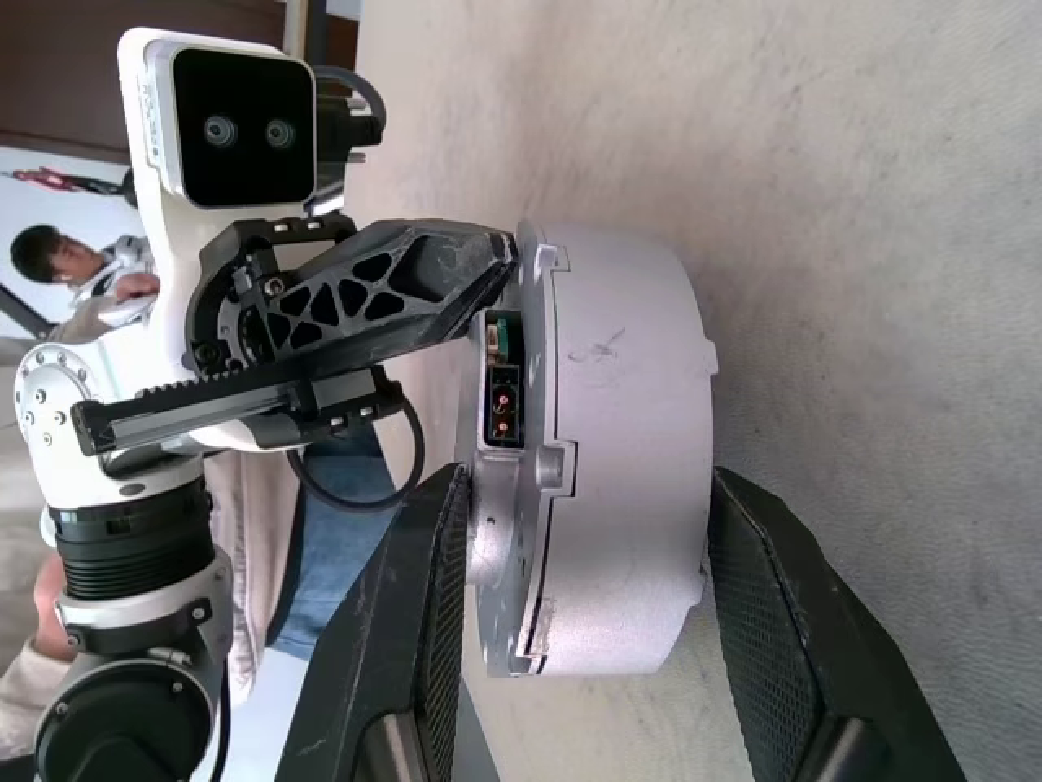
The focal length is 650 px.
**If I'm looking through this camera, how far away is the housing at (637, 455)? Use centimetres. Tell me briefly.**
In this image, the depth of the housing at (637, 455) is roughly 8 centimetres.

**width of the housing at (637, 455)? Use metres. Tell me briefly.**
The width of the housing at (637, 455) is 0.03 metres.

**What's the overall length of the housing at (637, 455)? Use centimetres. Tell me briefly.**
The length of the housing at (637, 455) is about 7 centimetres.

